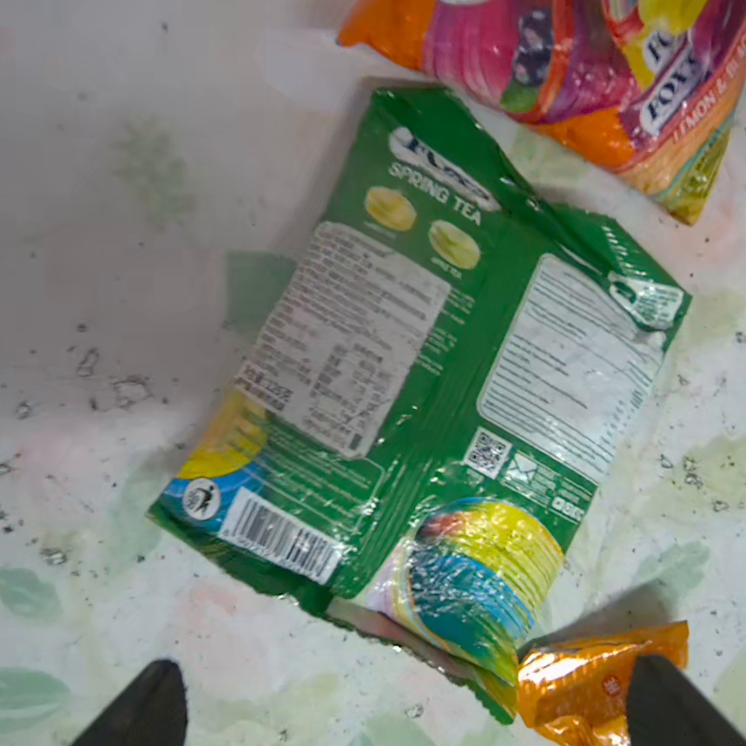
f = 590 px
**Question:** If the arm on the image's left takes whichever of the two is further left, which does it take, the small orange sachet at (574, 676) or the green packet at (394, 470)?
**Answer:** The green packet.

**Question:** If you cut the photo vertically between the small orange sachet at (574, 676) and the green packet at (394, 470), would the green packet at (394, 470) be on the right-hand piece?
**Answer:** No.

